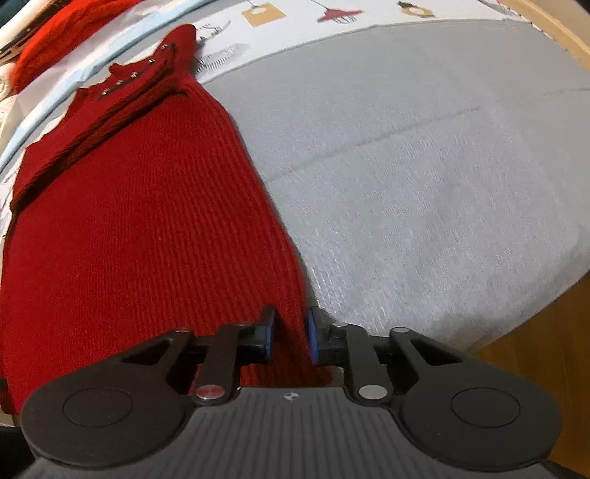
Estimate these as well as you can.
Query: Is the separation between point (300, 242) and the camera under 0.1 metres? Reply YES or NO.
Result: NO
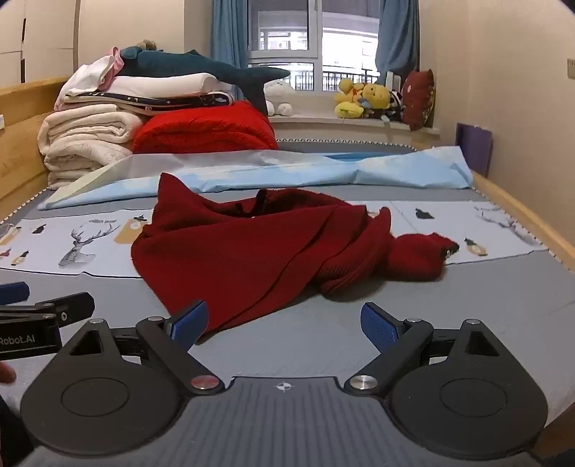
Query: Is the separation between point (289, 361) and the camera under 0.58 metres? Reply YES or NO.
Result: YES
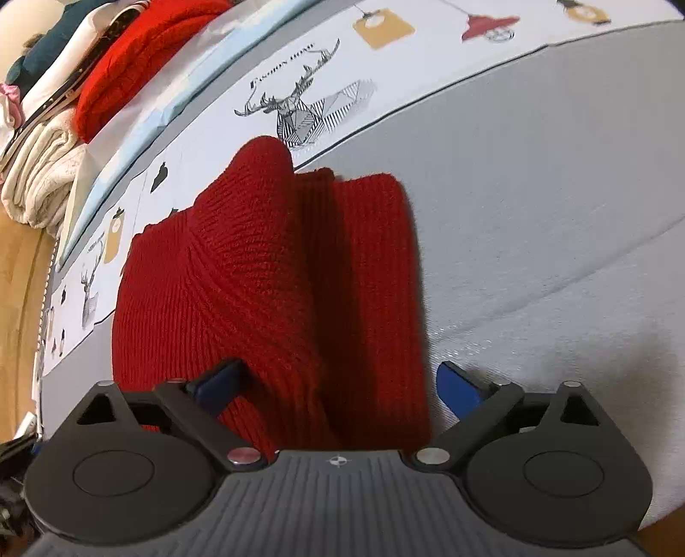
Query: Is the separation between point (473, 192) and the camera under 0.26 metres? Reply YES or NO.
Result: YES
